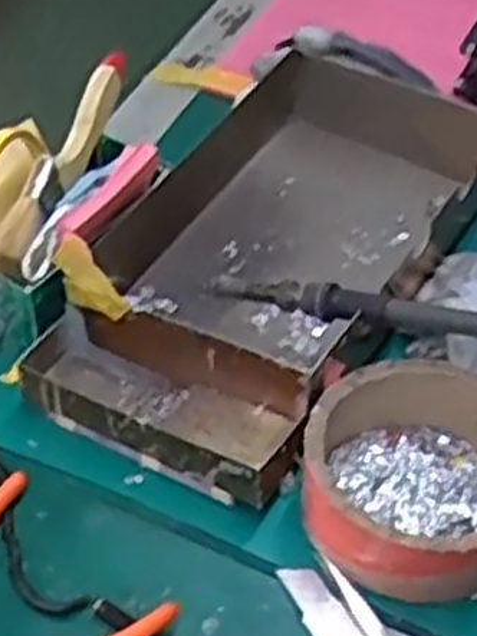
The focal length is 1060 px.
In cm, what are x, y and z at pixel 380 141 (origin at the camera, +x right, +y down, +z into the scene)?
(10.2, -12.6, 77.9)

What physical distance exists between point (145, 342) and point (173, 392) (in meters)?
0.03

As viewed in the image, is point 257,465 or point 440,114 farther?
point 440,114

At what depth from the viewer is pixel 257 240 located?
0.71 metres

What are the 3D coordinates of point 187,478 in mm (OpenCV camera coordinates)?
(-28, 88, 573)

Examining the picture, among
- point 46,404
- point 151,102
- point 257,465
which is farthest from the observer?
point 151,102

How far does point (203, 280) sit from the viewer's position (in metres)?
0.69

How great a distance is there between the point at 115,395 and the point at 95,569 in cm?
11.7

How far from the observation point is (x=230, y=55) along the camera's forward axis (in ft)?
2.88

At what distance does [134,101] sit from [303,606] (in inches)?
17.02

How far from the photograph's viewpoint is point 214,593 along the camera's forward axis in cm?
53.6

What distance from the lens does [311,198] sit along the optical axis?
736 mm

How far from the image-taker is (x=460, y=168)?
0.77 meters

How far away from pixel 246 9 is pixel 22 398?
0.45 m

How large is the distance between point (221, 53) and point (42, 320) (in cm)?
35.6

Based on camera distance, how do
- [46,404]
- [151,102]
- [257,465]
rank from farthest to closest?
[151,102], [46,404], [257,465]

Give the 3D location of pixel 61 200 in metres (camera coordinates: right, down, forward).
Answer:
(-0.102, -0.067, 0.616)

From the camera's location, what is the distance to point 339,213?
0.73m

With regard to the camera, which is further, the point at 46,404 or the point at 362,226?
the point at 362,226

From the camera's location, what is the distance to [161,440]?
565 mm

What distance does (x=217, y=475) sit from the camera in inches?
21.89

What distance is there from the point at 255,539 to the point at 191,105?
1.336ft
